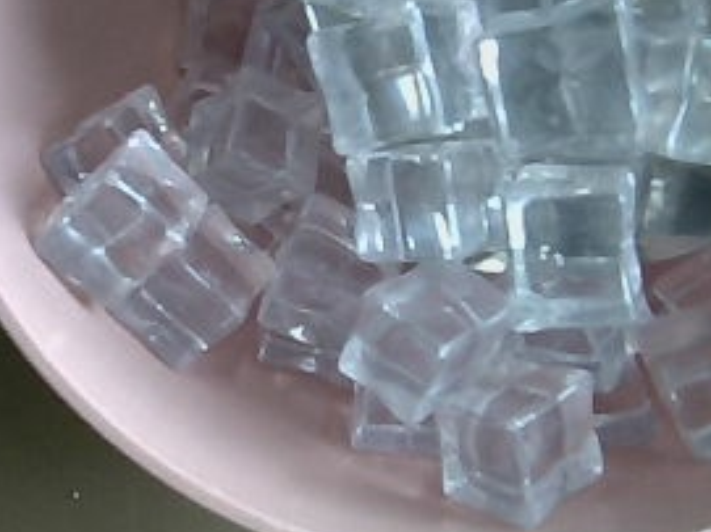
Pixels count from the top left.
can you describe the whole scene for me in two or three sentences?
a pale pink, round-edged container holds a pile of clear cubes that look like ice. the cubes are heaped up toward the upper right, with a few looser ones near the rim. a dark greenish surface shows outside the container at the lower left.

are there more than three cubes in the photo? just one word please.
yes

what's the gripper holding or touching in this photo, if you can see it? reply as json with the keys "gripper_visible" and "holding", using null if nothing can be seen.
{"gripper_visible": false, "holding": null}

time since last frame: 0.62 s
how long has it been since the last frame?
it's been 0.62 s since the last frame.

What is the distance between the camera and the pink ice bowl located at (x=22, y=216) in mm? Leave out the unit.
223

